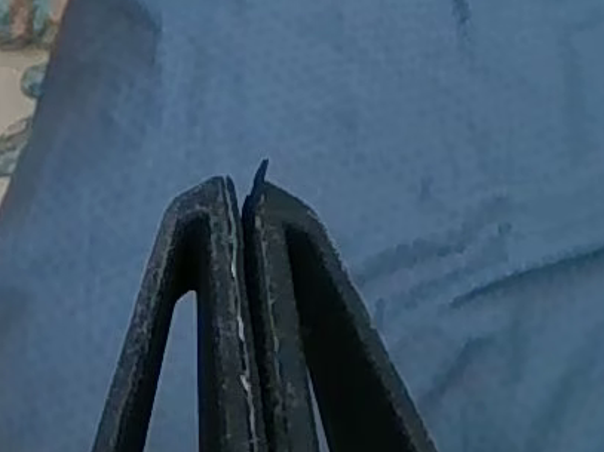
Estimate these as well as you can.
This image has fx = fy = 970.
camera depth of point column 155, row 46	0.45 m
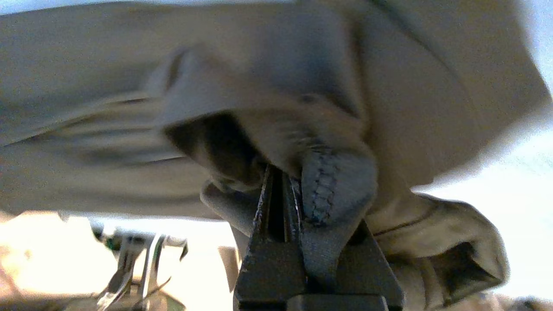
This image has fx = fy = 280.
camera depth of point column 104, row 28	0.22 m
